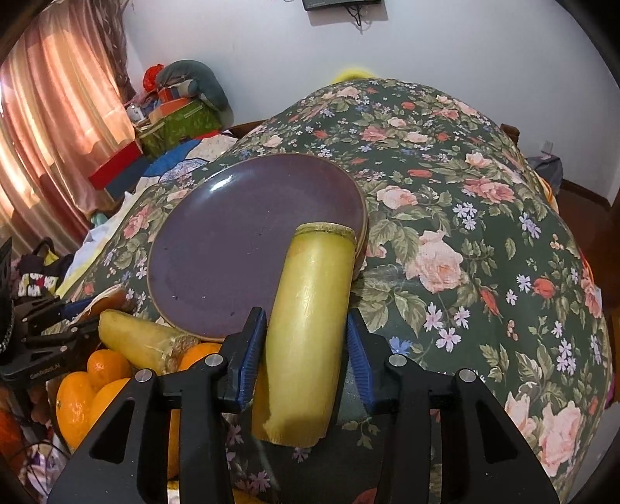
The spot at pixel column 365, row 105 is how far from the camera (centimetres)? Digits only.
39.0
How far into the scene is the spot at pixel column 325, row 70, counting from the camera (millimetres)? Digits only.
1044
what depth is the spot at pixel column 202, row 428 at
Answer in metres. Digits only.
0.046
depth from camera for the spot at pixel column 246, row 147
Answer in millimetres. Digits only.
425
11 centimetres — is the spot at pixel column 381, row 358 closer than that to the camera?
yes
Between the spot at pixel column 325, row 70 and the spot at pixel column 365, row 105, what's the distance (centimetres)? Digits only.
99.8
